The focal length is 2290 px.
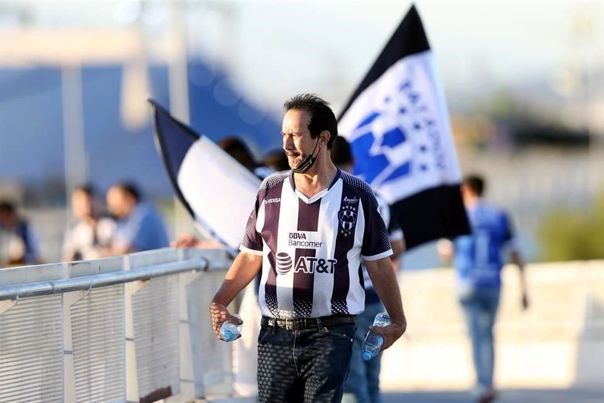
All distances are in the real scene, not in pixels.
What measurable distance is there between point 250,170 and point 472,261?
7034mm

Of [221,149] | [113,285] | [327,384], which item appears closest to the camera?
[327,384]

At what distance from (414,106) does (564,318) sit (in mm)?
12939

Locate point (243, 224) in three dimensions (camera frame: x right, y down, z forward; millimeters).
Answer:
(-374, 148, 14727)

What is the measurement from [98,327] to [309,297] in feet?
8.26

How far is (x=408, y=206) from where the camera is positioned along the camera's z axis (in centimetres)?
1687

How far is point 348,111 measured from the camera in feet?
56.1

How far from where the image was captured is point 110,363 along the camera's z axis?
12047 millimetres

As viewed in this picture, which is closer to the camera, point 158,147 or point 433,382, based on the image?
point 158,147

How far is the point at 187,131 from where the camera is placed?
15234 millimetres

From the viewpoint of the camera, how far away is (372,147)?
17.0 meters

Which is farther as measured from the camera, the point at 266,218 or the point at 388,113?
the point at 388,113

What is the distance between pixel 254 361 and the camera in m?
15.2

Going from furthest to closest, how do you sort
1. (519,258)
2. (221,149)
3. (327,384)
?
1. (519,258)
2. (221,149)
3. (327,384)

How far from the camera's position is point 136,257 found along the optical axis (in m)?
12.8

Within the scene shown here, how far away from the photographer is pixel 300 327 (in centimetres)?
959

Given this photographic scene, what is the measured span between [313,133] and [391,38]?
7.87 metres

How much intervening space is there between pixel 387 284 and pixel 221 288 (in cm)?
74

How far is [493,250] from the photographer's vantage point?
72.3 ft

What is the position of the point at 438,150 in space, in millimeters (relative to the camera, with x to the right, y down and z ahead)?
(1016, -378, 17078)

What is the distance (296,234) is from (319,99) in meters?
0.69

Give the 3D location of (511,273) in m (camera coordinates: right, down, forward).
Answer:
(3.74, 1.28, 40.75)

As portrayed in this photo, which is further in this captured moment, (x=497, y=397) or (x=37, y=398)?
(x=497, y=397)
